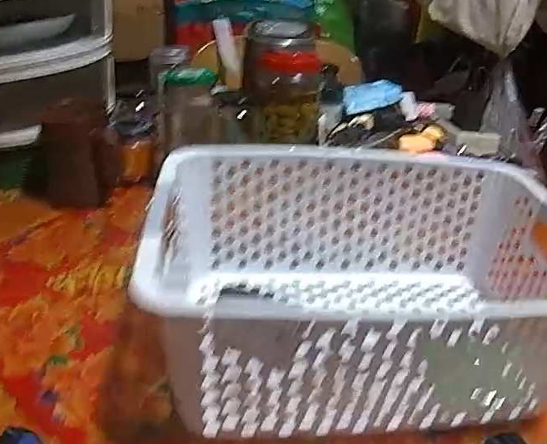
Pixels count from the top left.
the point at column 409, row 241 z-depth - 45 centimeters.
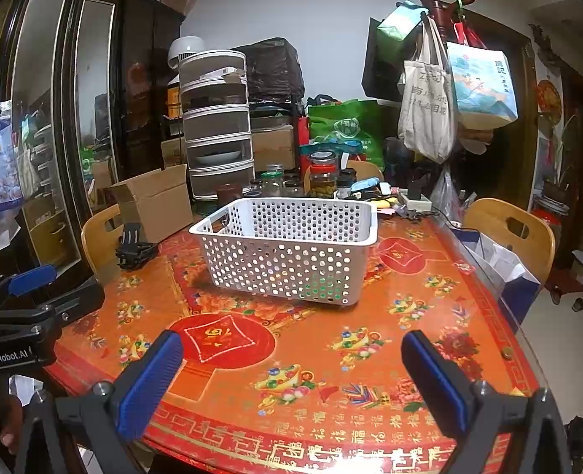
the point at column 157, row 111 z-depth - 122 centimeters.
